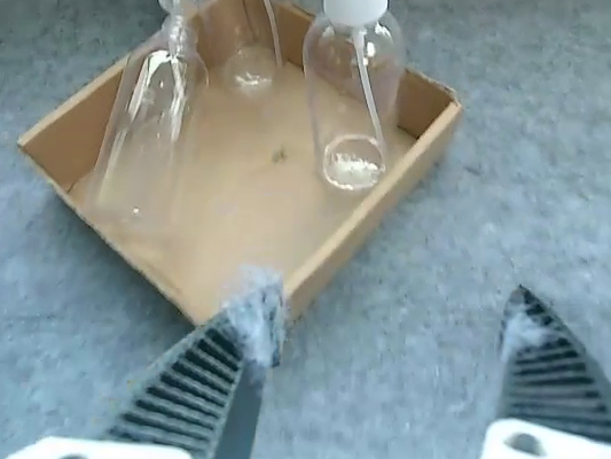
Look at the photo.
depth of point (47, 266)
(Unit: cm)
26.3 cm.
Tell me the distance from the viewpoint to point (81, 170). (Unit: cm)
27.2 cm.
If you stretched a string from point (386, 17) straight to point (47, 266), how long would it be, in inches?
7.9 in.
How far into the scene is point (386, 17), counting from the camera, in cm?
18.1 cm.
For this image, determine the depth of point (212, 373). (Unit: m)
0.095 m.
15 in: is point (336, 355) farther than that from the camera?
No.
